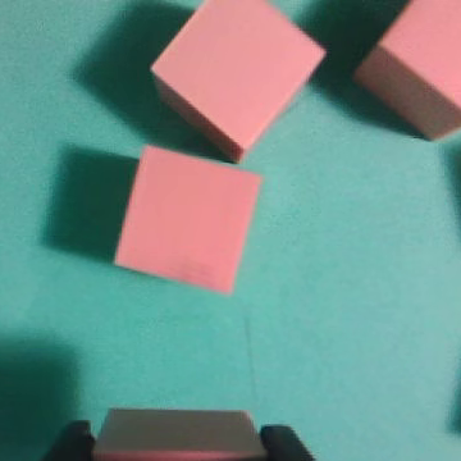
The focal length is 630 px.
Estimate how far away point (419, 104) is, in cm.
16.6
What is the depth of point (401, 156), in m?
0.182
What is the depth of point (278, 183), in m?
0.183
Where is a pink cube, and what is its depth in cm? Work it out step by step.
Position in the image: (238, 60)
Edges: (184, 24), (282, 109)
Apparent size = √((282 − 184)² + (109 − 24)²) = 130 px
Physical size ≈ 3.1 cm
Depth = focal length × physical size ÷ apparent size = 630 × 3.1 ÷ 130 = 15.0 cm
